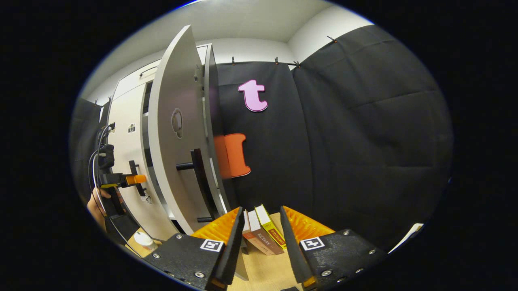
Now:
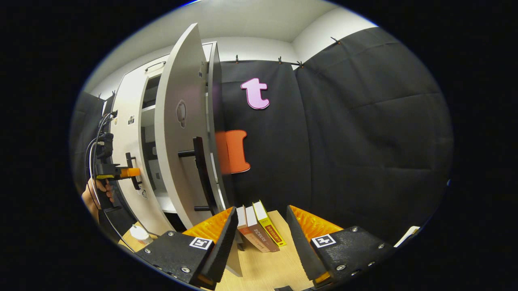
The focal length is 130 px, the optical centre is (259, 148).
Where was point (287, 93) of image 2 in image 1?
[285, 95]
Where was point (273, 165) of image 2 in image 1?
[273, 167]
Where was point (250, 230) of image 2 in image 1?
[254, 235]
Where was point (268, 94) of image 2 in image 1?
[266, 96]
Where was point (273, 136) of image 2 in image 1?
[272, 138]
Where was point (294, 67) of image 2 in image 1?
[290, 67]
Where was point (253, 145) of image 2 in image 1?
[253, 148]
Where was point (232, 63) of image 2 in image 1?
[228, 65]
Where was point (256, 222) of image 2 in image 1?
[259, 226]
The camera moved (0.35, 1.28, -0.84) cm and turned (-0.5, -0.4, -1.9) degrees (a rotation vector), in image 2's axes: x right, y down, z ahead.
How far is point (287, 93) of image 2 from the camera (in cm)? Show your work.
Same point in image 1: (285, 95)
Lens distortion: too large to triangulate
Estimated depth ≈ 85.3 cm
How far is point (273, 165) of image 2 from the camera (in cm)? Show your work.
Same point in image 1: (273, 167)
Lens distortion: small
With the camera's turn undone = (273, 167) rotated by (0.5, 0.4, 1.9) degrees = (273, 166)
Disparity in y = 166 - 165 = 1 px, too small to triangulate
Estimated depth ≈ 86.9 cm
